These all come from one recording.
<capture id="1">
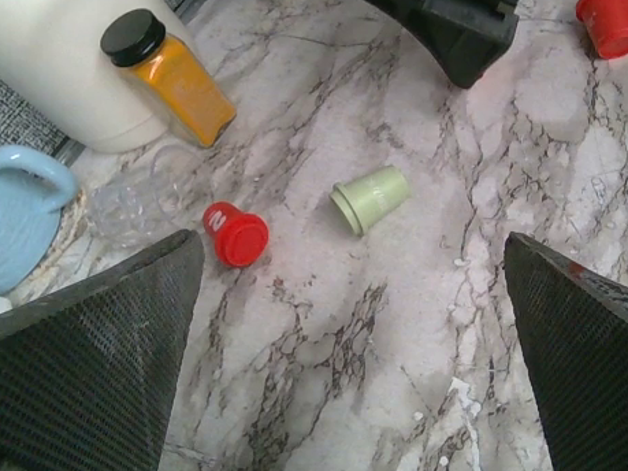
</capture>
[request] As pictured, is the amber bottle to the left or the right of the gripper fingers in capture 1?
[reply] left
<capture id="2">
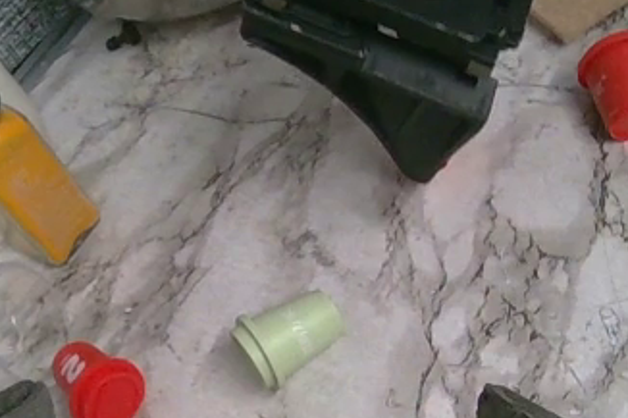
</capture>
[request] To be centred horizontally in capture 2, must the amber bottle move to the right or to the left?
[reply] right
